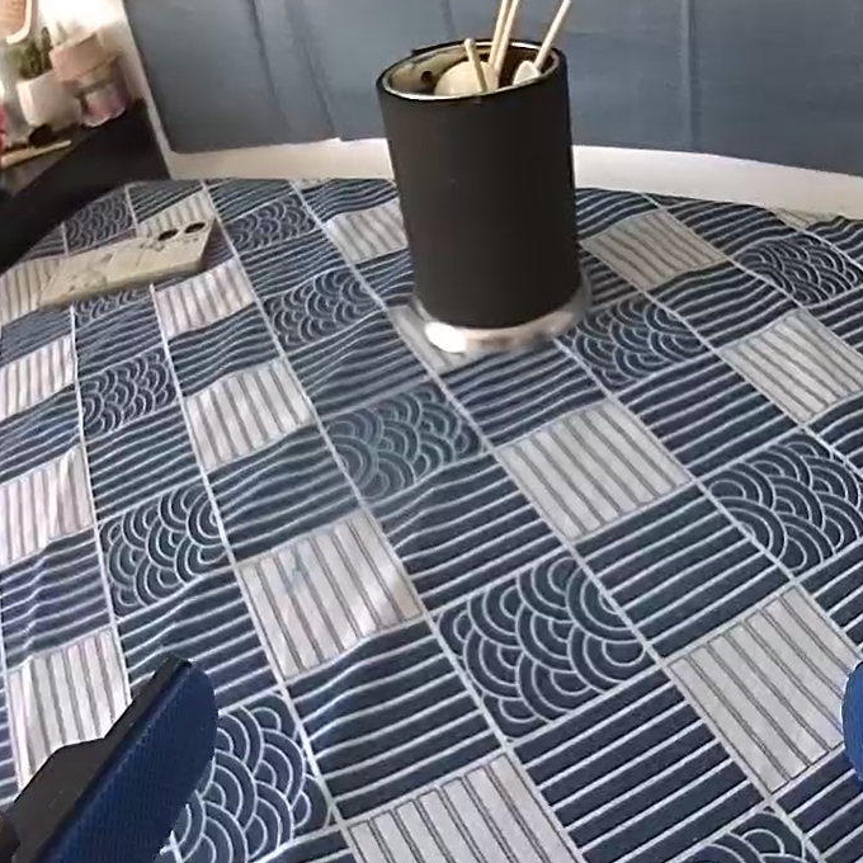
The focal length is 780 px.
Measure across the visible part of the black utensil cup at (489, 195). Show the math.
Physical size ≈ 9.9 cm
Edges: (399, 204), (574, 187)
Size in the image = √((574 - 399)² + (204 - 187)²) = 176 px
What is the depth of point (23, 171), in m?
0.655
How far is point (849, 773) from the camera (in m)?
0.270
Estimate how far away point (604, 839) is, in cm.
26.6
